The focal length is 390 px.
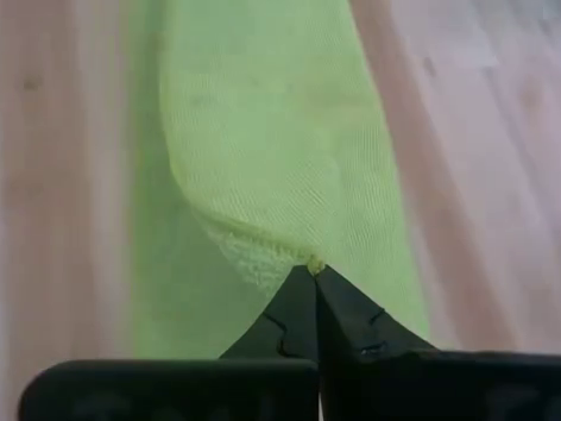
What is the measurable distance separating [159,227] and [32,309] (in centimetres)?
6.5

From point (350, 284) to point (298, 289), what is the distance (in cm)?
1.3

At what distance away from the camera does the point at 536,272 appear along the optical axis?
0.847ft

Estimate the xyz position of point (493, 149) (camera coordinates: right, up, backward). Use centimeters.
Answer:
(15.5, 4.4, -28.4)

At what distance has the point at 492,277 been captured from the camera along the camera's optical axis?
24.5 centimetres

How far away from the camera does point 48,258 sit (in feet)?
0.558

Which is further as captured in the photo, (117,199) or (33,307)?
(117,199)

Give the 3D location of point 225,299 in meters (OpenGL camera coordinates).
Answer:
(-0.026, -0.042, -0.184)

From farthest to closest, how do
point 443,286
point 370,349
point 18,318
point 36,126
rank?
point 443,286 > point 36,126 > point 18,318 > point 370,349

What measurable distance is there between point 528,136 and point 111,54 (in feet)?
0.985

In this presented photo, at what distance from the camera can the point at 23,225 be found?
17.1 cm

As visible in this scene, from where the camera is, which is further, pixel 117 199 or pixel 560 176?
pixel 560 176

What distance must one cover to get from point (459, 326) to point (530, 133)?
17.3 cm

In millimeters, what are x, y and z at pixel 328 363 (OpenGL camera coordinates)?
(10, -31, -79)

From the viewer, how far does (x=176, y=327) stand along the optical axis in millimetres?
176

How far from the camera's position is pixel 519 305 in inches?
9.65

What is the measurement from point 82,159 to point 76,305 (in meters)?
0.071

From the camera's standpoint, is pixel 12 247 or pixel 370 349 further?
pixel 12 247

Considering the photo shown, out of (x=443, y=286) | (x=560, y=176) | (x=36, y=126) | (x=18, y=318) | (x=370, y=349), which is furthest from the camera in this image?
(x=560, y=176)

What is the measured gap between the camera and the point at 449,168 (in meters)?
0.264

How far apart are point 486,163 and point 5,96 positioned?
0.298 metres

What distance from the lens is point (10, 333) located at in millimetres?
157

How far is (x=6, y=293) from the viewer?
161 mm
